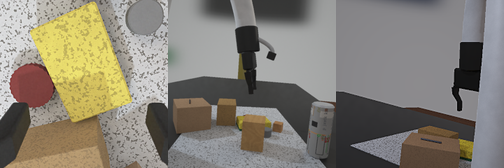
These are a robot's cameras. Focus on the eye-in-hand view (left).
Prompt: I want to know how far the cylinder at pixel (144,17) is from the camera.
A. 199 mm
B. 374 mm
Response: A. 199 mm

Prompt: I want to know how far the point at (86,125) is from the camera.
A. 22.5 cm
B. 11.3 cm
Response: A. 22.5 cm

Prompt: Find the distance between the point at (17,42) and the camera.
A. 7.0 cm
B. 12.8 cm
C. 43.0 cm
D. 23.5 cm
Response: D. 23.5 cm

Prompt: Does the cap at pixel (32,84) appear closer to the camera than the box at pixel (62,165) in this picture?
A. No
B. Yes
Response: A. No

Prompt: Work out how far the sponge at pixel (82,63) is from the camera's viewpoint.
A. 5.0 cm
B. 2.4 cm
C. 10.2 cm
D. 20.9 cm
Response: D. 20.9 cm

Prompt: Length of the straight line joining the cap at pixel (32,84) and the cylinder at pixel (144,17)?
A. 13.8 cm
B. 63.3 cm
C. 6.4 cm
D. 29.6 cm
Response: A. 13.8 cm

